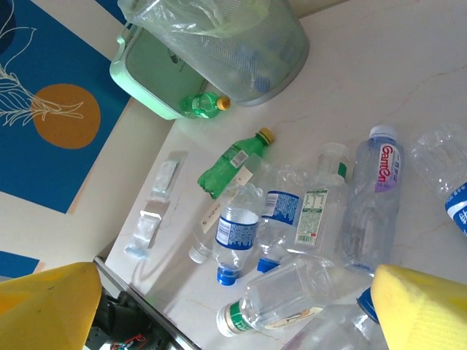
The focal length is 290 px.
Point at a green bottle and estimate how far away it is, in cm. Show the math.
Position in the image: (217, 176)
Opposite edges: (204, 190), (268, 129)
Apparent span = sqrt((268 - 204)^2 + (190 - 129)^2) = 88 px
Real span: about 16.1 cm
Distance = focal length * real span / apparent span = 290 * 16.1 / 88 = 53.1 cm
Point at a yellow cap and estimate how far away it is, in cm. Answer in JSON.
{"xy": [265, 133], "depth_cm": 52.4}
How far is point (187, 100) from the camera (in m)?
0.727
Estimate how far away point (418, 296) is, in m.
0.072
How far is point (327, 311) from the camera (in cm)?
31.1
